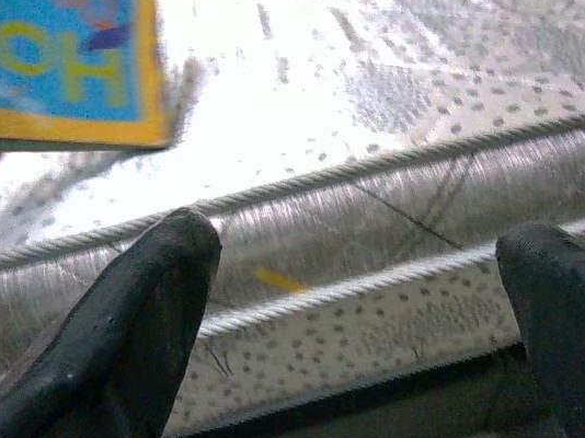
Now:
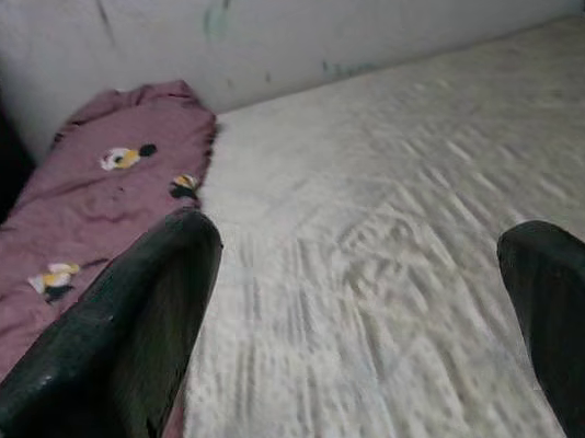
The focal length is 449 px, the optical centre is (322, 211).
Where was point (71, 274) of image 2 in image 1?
out of view
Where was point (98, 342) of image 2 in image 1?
on the gripper
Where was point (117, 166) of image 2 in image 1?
out of view
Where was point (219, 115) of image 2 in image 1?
out of view
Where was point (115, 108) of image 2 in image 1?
out of view
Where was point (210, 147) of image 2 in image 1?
out of view
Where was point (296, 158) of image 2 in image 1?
out of view
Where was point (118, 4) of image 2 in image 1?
out of view
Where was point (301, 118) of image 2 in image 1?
out of view
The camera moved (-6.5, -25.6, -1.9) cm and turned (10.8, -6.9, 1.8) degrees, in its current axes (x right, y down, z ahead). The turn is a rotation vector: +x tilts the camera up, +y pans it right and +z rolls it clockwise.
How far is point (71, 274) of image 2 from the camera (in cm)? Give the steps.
In image 1: out of view, so can't triangulate
Estimated depth ≈ 74.7 cm
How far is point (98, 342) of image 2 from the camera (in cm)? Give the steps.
In image 1: it moves with the camera, so can't triangulate
Estimated depth ≈ 6.0 cm
